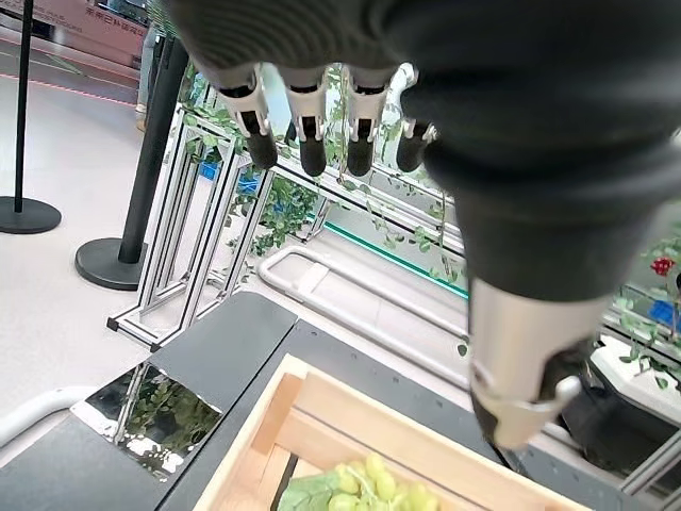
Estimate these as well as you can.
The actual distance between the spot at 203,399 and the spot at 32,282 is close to 142.4 centimetres.
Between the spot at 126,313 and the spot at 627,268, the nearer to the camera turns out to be the spot at 627,268.
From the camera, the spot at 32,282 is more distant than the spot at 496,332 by 124.3 centimetres.
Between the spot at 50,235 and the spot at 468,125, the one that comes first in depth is the spot at 468,125.
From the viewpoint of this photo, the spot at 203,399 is 45.0 centimetres away.
